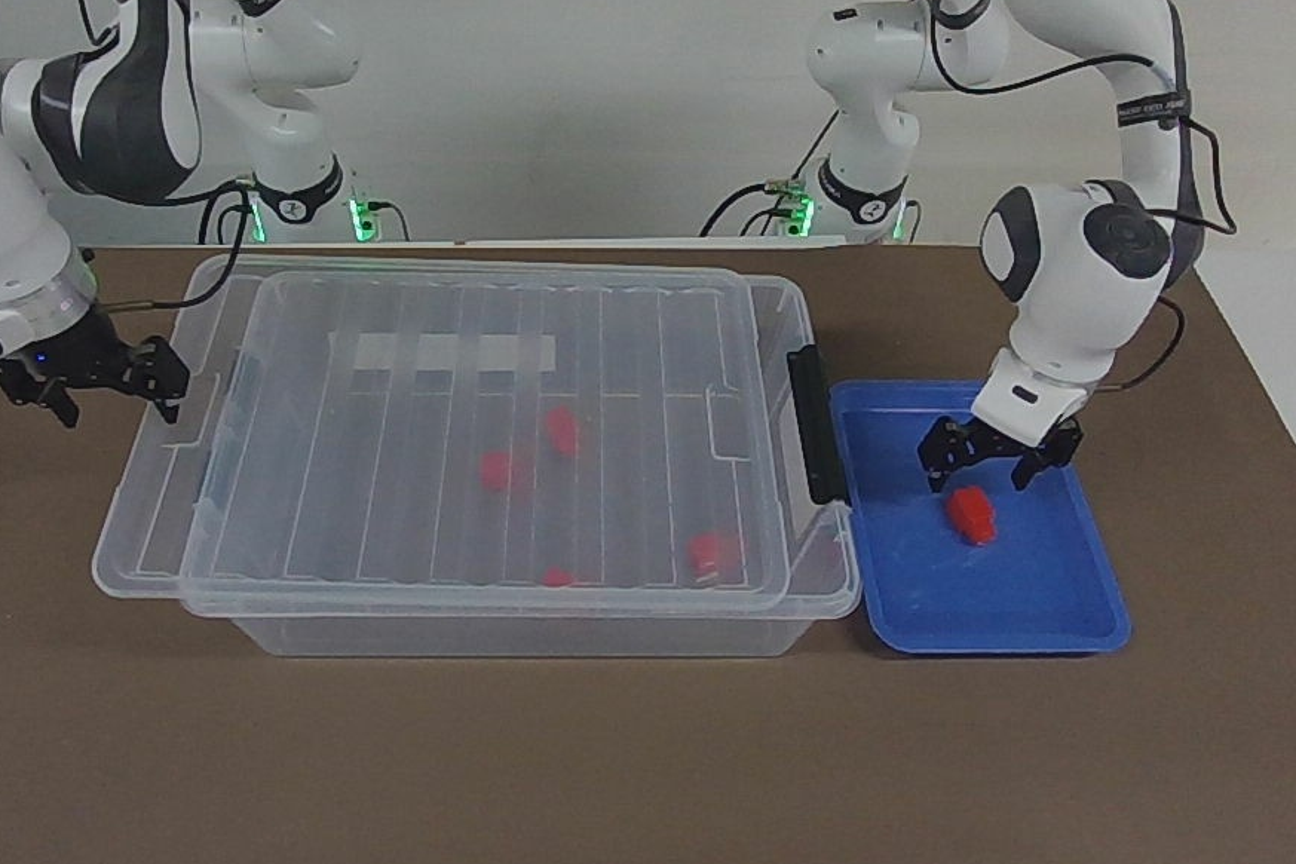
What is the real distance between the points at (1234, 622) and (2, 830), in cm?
120.9
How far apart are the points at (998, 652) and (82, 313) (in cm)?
88.3
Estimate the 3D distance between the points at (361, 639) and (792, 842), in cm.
44.9
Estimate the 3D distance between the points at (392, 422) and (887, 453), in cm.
56.5
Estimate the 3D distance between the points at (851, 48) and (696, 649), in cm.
74.2
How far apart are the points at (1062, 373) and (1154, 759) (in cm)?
38.9
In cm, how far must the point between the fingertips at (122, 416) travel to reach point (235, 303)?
16.0
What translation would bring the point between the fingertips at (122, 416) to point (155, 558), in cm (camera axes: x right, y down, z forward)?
7.4, 12.0, -9.1
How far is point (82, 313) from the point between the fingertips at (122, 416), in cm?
17.2
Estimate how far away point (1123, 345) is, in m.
0.742
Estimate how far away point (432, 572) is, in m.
0.766
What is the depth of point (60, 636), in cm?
91.5
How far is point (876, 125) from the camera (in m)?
1.197
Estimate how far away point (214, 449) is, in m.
0.839
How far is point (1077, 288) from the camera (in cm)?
73.4
